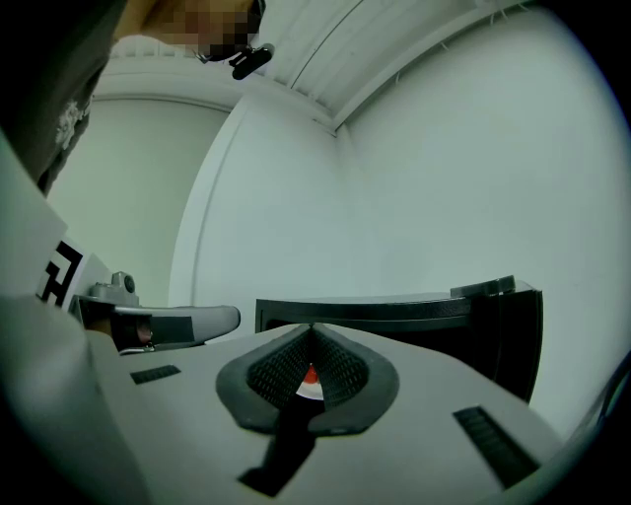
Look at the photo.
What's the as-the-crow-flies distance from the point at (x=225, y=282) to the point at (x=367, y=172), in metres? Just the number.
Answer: 1.21
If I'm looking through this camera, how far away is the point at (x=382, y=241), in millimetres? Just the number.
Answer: 924
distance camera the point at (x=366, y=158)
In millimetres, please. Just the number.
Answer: 1087
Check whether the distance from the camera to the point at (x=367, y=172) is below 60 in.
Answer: Yes.
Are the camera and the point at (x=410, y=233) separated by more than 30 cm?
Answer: Yes.
